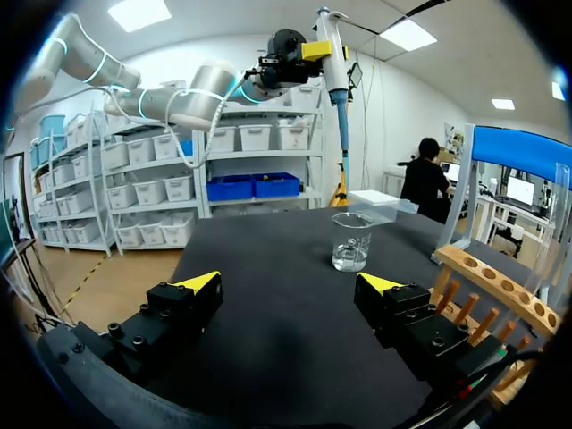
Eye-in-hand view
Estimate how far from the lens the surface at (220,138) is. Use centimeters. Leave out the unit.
152.4
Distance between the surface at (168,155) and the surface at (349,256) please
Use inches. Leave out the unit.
70.4
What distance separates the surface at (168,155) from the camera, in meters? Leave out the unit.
1.448
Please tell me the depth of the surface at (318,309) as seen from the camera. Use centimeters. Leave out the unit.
20.7
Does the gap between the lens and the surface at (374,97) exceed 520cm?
Nope
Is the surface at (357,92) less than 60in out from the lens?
Nope
